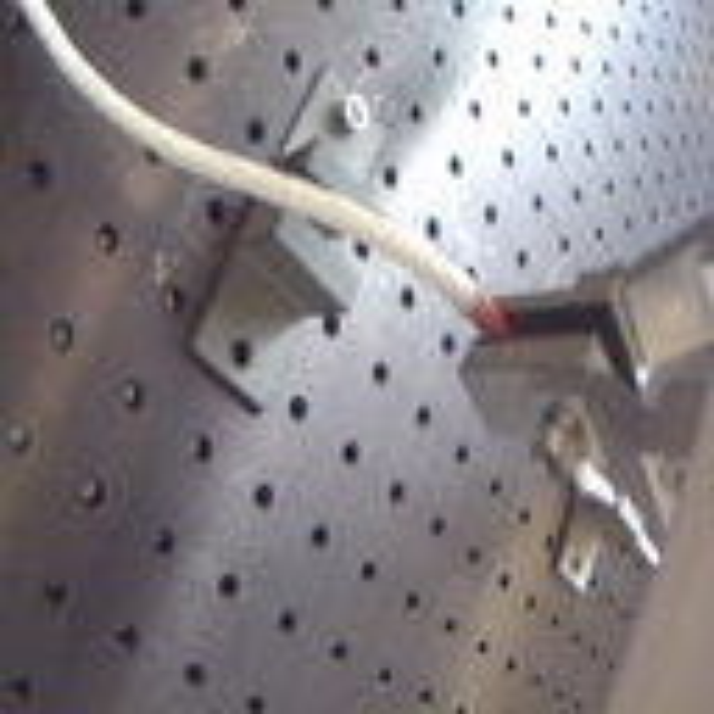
Say how much deeper the spot at (599, 655) sits than the spot at (41, 30).
0.180 metres.
Who's farther from the camera here, the spot at (270, 649) or the spot at (30, 209)?
The spot at (270, 649).
how far apart the grey clip near (281, 248) and the spot at (270, 649)
0.100 metres.
How far away from the viewer does the grey clip near (281, 248) sit?
0.158 metres.
The spot at (365, 655) closer than the spot at (125, 404)? (yes/no)
No.
How far apart are the spot at (476, 58) and the spot at (599, 655) in real space, point to point?
0.257 metres.
What depth would a depth sensor at the camera report for the spot at (476, 58)?
0.238 metres.
